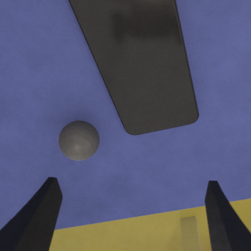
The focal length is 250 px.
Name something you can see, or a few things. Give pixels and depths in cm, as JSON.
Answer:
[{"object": "ball", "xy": [79, 140], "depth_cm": 23.0}, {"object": "phone", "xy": [134, 38], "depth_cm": 19.5}]

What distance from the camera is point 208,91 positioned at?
0.733ft

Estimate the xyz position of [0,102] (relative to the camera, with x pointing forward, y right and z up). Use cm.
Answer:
(25.7, -12.5, 2.3)

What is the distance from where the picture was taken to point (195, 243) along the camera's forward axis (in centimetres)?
146.6

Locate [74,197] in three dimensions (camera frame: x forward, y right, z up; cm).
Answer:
(34.1, -6.8, -9.9)

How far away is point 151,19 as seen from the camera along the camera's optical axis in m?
0.185

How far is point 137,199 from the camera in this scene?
329 millimetres

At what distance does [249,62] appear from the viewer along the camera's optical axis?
203 millimetres

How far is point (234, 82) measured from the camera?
0.215 m

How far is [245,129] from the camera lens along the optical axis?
243mm

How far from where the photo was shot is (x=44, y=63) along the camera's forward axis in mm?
225
